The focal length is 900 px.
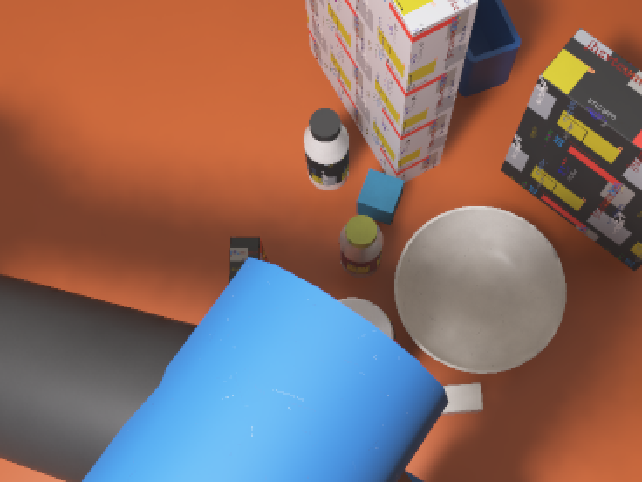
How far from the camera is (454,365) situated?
87.6 cm

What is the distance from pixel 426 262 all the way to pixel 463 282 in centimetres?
4.4

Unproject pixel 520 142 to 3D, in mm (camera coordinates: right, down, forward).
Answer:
(198, -98, 893)

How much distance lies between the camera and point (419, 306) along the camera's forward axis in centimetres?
92.4

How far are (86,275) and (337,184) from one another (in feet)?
0.913

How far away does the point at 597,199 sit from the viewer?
87.3 centimetres

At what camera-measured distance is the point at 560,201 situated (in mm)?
933

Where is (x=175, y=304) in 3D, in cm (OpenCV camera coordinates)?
(-15.0, 6.6, 94.8)

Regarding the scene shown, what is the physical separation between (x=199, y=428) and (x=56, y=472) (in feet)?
0.258

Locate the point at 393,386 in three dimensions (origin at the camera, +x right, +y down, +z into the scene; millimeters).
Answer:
(23, 46, 284)

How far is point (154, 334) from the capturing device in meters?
0.319

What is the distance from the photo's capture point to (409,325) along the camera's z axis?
0.896 meters

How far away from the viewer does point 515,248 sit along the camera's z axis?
0.936m

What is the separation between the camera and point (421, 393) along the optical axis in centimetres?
29.2

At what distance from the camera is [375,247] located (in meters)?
0.879

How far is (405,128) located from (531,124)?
12.1 centimetres
